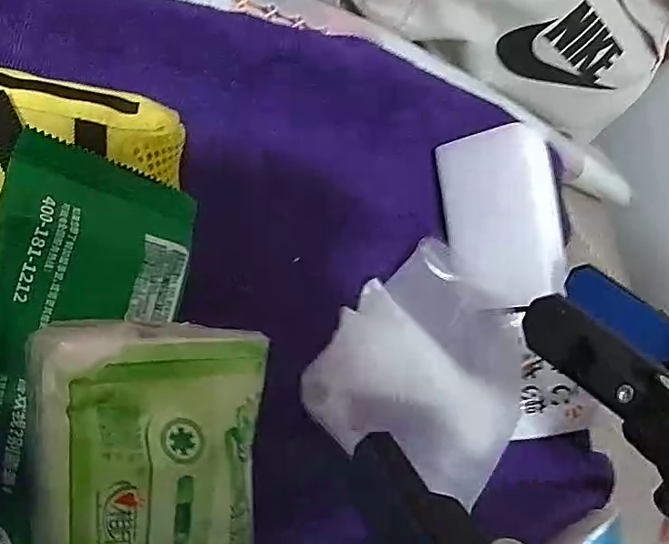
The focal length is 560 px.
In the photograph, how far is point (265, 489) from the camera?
0.164 meters

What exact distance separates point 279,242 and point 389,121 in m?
0.084

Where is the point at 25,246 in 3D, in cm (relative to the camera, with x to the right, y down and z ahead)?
(-6.9, -0.6, 11.2)

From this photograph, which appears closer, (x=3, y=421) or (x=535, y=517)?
(x=3, y=421)

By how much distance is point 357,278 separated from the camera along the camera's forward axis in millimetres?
227

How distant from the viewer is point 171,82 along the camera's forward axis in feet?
0.595

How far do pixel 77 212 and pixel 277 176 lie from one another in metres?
0.104

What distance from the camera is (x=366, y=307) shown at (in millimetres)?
210

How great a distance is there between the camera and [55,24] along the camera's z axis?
0.480 feet

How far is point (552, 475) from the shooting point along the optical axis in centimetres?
25.0

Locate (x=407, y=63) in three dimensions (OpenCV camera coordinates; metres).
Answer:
(0.036, -0.090, 0.235)

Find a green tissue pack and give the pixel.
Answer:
(159, 480)

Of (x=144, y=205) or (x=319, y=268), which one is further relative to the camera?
(x=319, y=268)

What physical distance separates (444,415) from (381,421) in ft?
0.110

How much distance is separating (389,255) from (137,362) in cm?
15.4

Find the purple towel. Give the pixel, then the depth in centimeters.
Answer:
[278, 161], 21.8 centimeters

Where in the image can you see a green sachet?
(87, 280)

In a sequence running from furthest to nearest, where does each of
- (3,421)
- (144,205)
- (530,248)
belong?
1. (530,248)
2. (144,205)
3. (3,421)

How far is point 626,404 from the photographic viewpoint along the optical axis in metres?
0.143

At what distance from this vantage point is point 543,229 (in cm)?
23.8
